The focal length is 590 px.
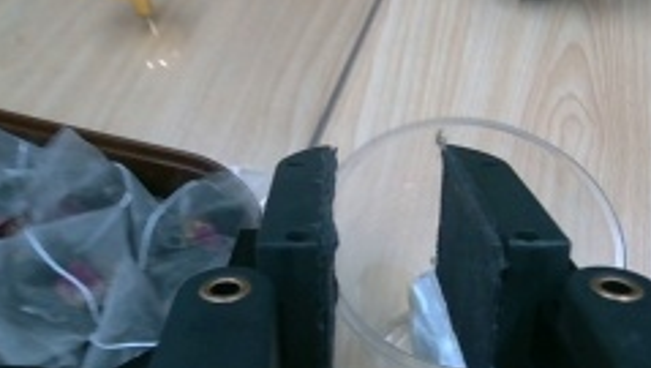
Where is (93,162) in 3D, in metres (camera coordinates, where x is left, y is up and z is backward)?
(0.071, 0.007, -0.186)

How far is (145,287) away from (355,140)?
141 mm

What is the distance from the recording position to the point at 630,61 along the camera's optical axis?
0.297m

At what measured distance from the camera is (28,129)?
21.7cm

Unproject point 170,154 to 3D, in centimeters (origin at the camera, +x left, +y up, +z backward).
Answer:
(5.1, 1.0, -20.0)

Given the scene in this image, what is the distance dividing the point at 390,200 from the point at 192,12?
0.230 meters

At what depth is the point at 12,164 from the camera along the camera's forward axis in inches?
8.15

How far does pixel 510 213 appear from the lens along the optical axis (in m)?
0.089

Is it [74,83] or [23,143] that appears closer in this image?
[23,143]

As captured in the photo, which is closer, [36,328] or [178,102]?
[36,328]

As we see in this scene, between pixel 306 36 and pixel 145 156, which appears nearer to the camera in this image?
pixel 145 156

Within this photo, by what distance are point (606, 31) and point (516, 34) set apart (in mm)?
47

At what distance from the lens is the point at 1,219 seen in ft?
0.631

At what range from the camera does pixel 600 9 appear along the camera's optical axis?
1.056 ft

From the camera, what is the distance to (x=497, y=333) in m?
0.084

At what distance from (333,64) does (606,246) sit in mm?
203

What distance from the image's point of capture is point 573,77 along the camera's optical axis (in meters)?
0.294

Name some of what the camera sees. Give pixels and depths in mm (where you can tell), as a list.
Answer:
- clear shallow tray (371, 9)
- cup (573, 213): 145 mm
- mesh tea bag (431, 320)
